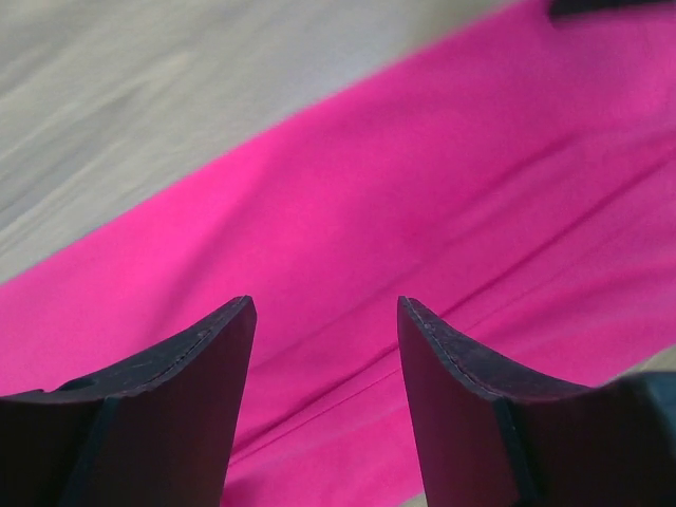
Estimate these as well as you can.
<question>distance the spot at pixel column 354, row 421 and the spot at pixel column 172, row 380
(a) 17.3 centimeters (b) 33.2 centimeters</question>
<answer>a</answer>
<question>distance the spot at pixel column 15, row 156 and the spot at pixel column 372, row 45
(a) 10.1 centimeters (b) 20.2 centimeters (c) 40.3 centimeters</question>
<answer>b</answer>
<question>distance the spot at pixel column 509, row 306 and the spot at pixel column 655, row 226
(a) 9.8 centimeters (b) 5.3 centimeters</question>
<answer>a</answer>
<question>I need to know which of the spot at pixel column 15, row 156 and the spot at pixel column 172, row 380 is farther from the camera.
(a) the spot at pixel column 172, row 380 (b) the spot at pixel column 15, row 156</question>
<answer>b</answer>
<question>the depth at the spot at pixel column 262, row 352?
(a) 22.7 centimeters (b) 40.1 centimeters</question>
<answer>a</answer>
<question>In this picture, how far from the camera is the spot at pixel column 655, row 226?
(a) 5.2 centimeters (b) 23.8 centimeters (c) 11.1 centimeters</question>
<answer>b</answer>
